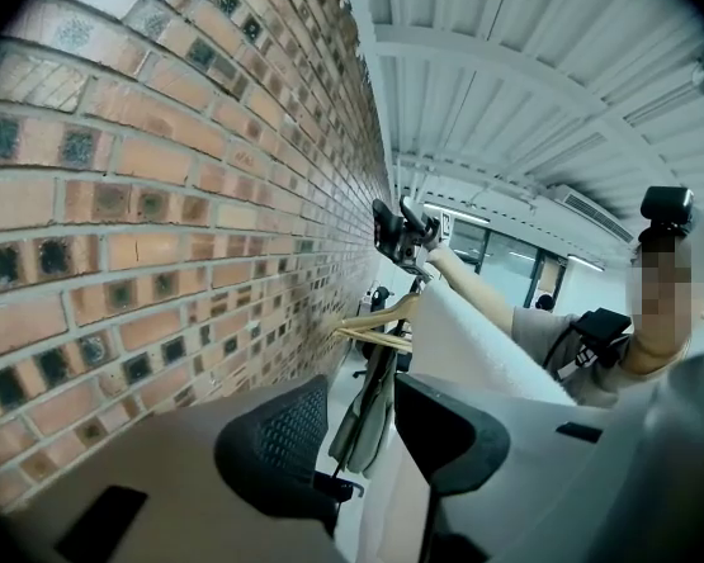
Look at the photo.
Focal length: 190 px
Operator: What's the front-to-back distance from pixel (269, 159) to pixel (294, 240), relative to the camera? A rough figure will do.
Robot: 0.22 meters
Operator: Which sits closer to the camera, pixel (286, 287) or pixel (251, 249), in this frame?
Robot: pixel (251, 249)
Operator: What's the z-distance of pixel (367, 231) from the camera? A rough figure will do.
Robot: 1.78 meters
Operator: At what distance from the camera does pixel (500, 164) appear? A rough figure will do.
Robot: 1.69 meters
